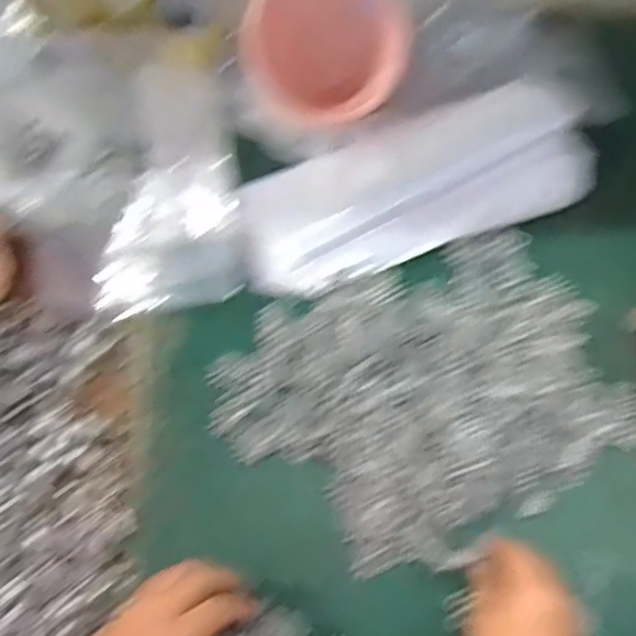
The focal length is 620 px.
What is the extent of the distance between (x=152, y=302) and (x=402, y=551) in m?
0.33

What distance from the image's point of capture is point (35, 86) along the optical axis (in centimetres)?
66.5

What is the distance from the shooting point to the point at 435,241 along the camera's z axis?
0.61 metres

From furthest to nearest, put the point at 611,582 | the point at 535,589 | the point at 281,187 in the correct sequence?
the point at 281,187
the point at 611,582
the point at 535,589

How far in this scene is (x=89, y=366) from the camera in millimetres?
593

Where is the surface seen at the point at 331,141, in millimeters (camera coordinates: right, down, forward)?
(13, -174, 605)

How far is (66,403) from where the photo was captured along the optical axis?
1.892 ft

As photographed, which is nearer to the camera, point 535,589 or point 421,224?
point 535,589

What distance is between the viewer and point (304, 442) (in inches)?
21.33

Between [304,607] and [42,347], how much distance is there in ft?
1.10

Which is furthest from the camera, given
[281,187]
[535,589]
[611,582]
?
[281,187]

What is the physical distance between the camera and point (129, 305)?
608mm

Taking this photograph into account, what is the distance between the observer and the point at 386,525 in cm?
50.7

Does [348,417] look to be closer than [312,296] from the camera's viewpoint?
Yes

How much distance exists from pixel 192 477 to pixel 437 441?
0.22 meters

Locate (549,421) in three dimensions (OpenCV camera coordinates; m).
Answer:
(0.204, 0.091, 0.537)

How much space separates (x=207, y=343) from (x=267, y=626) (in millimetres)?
244

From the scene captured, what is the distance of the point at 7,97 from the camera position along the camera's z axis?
24.54 inches

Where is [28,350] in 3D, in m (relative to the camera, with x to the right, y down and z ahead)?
(-0.273, 0.031, 0.593)

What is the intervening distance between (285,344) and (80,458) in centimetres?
20.7

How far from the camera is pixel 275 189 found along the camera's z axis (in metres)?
0.59

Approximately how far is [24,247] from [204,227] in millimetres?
187

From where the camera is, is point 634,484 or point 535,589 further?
point 634,484
